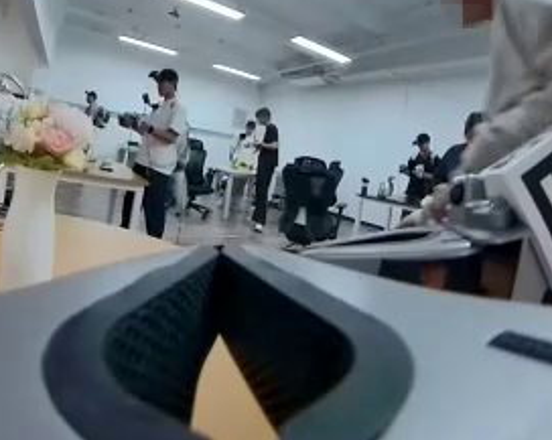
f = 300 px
Point (114, 238) lies at roughly 82 cm from the camera.
From the lens, point (299, 201) is about 263 cm away.
Point (72, 195) appears at a camera distance of 364 cm.
Relative to the camera, point (248, 238) sits at a depth of 376 cm.
Point (21, 144) appears at a camera distance of 30 cm.
